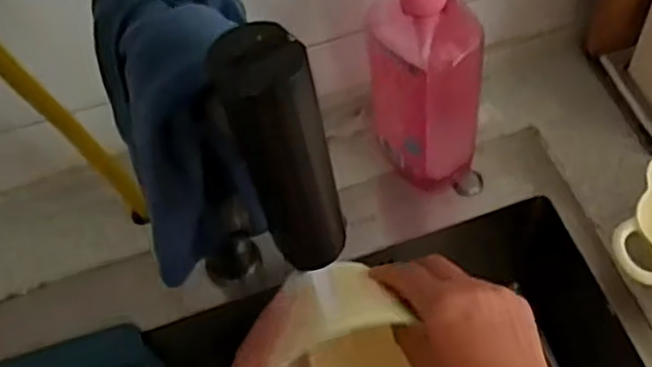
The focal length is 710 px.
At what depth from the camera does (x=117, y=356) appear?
0.65 metres

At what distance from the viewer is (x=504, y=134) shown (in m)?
0.72

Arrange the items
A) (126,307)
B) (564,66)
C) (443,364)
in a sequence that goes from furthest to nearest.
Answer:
(564,66), (126,307), (443,364)

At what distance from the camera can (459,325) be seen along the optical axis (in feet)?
1.35

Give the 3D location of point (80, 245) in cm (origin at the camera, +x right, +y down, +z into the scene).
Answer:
(-22.4, 5.8, 69.0)

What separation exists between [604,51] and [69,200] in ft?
1.78

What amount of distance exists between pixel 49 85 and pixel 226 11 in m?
0.25

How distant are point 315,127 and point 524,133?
0.49 meters

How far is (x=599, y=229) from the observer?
0.64m

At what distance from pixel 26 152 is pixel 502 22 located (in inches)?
18.69

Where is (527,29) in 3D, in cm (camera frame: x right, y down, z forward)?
(21.2, -16.2, 72.6)

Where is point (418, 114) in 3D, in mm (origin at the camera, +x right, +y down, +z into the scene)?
(80, -59, 602)

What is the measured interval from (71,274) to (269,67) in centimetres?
50.2

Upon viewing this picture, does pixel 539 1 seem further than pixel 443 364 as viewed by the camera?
Yes

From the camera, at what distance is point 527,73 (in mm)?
729

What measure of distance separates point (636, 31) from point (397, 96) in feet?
0.82

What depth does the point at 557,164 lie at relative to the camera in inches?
27.26

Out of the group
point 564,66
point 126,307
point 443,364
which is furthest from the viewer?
point 564,66

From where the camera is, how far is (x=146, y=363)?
0.65 m

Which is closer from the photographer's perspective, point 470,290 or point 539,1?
point 470,290

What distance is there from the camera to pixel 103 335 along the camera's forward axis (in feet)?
2.15

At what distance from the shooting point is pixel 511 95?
728 millimetres
